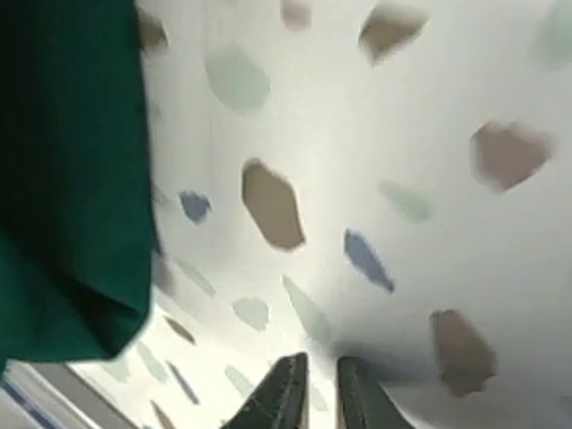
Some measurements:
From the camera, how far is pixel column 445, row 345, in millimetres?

122 millimetres

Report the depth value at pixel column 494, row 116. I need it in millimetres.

89 millimetres

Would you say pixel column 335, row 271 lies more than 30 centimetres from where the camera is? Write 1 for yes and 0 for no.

0

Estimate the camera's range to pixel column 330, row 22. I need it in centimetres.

9.9 centimetres

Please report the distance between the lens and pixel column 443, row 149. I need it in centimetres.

9.8 centimetres

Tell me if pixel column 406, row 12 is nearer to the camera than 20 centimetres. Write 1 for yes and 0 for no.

1

